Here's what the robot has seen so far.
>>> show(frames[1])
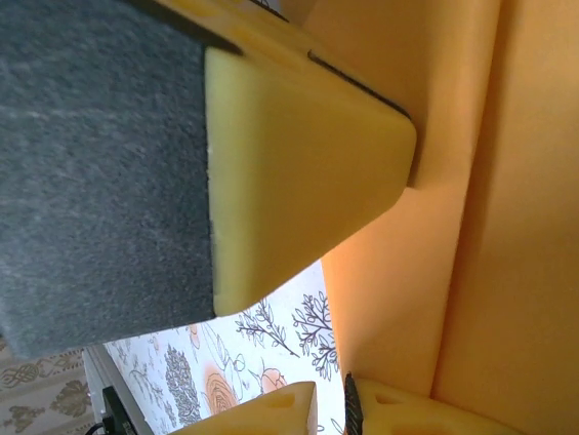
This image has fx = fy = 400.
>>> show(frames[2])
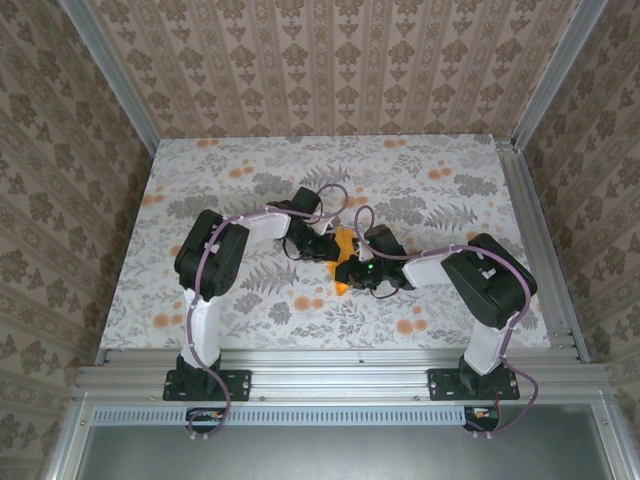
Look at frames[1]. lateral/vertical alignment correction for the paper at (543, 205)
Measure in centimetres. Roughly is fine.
Right 3 centimetres; up 5 centimetres.

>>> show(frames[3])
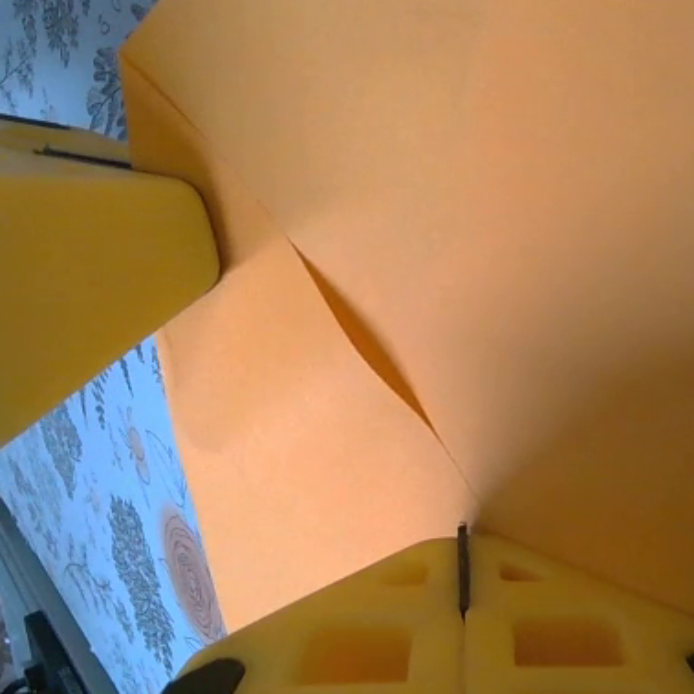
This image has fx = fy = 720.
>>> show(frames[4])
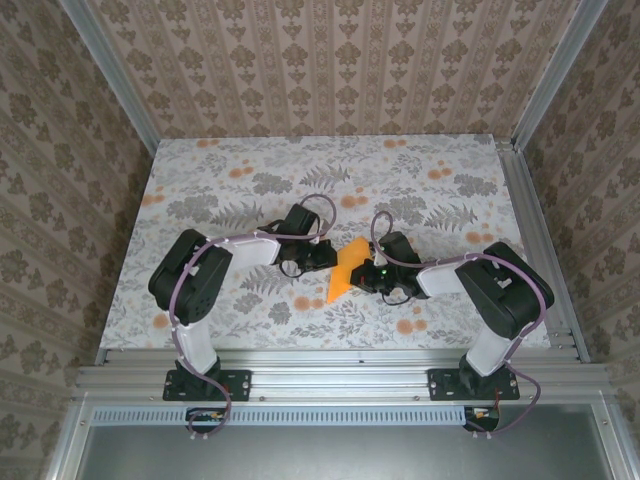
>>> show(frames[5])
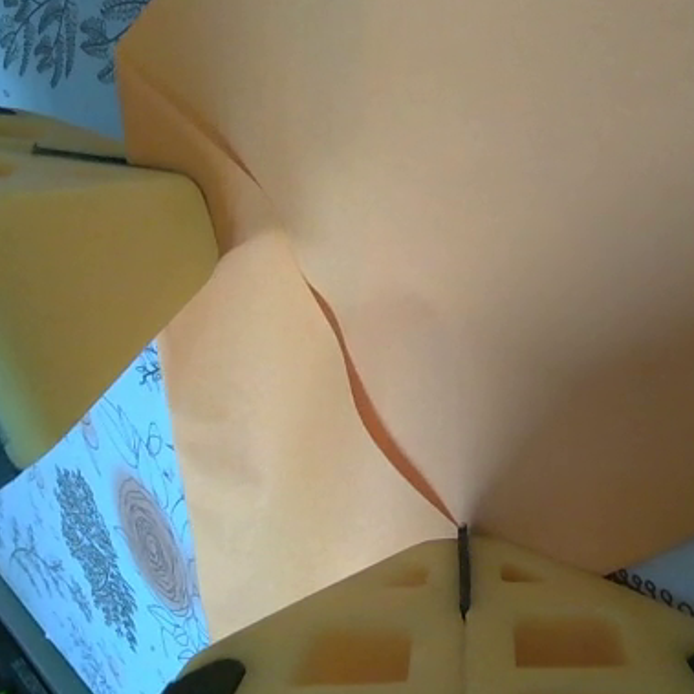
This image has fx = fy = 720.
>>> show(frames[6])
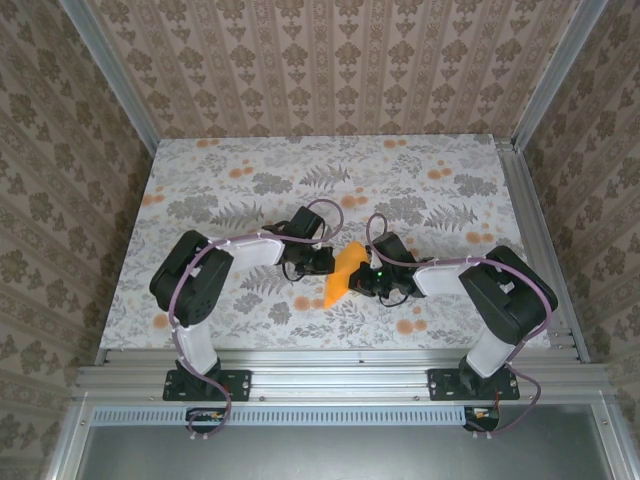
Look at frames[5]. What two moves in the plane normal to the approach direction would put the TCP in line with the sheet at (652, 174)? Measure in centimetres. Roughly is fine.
Right 2 centimetres; up 6 centimetres.

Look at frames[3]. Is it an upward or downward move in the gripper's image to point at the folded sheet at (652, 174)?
Up.

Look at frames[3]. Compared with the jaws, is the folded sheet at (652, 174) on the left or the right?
Right.

